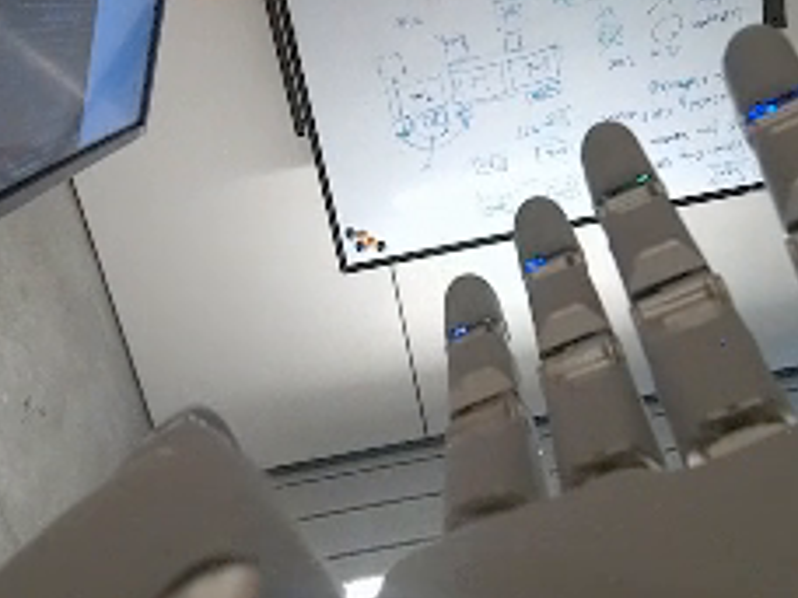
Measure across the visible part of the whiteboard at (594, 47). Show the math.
Real size ≈ 114.5 cm
Edge pixels: (309, 108), (761, 12)
Apparent size = √((761 - 309)² + (108 - 12)²) = 462 px
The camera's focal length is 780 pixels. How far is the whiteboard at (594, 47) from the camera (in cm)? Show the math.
Distance = focal length × real size / apparent size = 780 × 114.5 / 462 = 193.3 cm
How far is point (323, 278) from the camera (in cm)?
237.3
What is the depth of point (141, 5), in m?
1.159
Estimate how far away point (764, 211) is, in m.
2.312
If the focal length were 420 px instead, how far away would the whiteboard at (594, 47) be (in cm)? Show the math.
Distance = focal length × real size / apparent size = 420 × 114.5 / 462 = 104.1 cm
